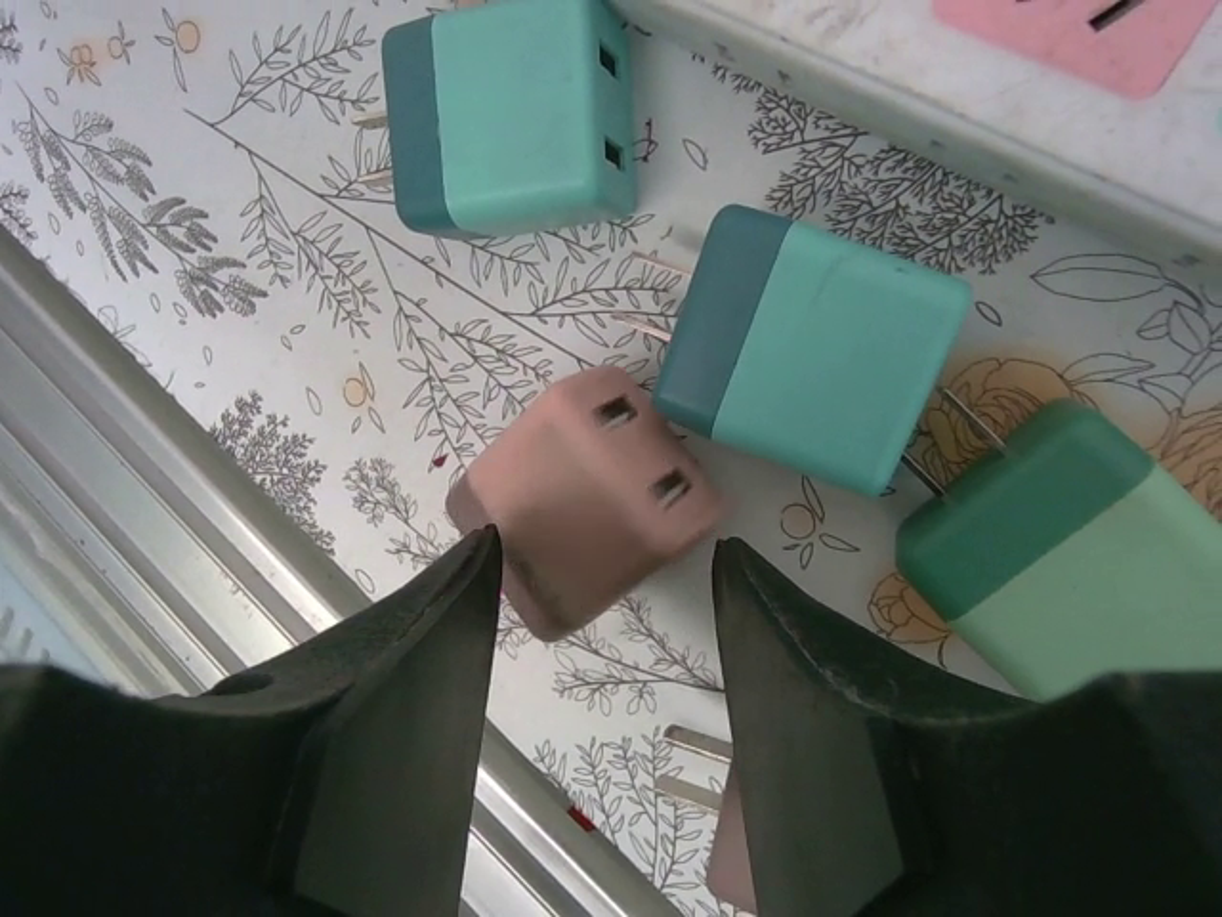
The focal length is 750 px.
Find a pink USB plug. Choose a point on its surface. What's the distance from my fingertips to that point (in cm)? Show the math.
Where the fingertips would meet: pixel (606, 552), depth ≈ 14.9 cm
Pink USB plug: pixel (596, 495), depth ≈ 14.0 cm
Ahead = object depth - fingertip depth = 14.0 - 14.9 = -0.9 cm
Right of the fingertips ≈ -0.2 cm
Down from the fingertips ≈ -1.2 cm
Distance = sqrt(ahead^2 + right^2 + down^2) = sqrt((-0.9)^2 + (-0.2)^2 + (-1.2)^2) = 1.5 cm
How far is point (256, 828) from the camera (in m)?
0.06
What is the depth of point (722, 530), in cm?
16.6
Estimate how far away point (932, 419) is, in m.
0.15
